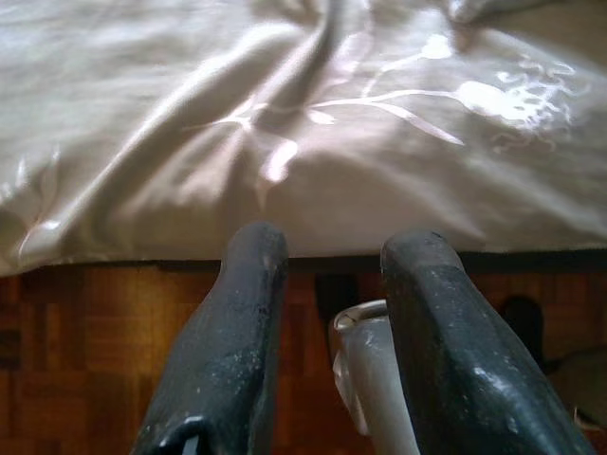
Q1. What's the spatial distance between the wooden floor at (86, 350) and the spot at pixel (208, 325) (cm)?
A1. 78.3 cm

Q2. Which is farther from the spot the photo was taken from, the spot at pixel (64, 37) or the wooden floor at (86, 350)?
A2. the wooden floor at (86, 350)

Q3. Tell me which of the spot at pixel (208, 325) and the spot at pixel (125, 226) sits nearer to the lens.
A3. the spot at pixel (208, 325)

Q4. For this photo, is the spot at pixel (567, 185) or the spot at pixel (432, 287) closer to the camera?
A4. the spot at pixel (432, 287)

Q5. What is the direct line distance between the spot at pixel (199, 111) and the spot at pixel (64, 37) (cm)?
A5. 9.3 cm

